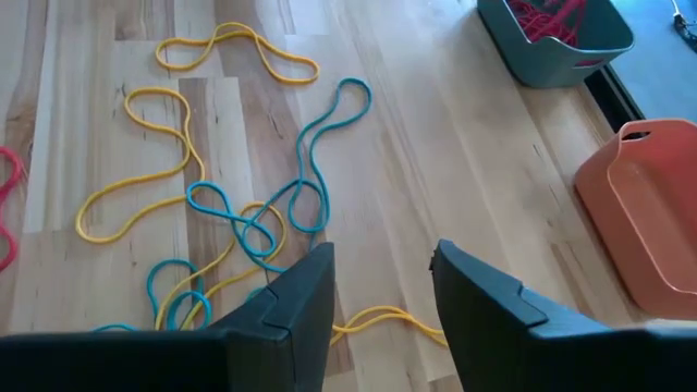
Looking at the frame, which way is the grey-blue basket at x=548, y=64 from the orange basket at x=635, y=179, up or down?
Up
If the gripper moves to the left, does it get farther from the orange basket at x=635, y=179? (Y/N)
Y
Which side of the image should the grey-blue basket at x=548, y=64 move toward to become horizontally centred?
Left
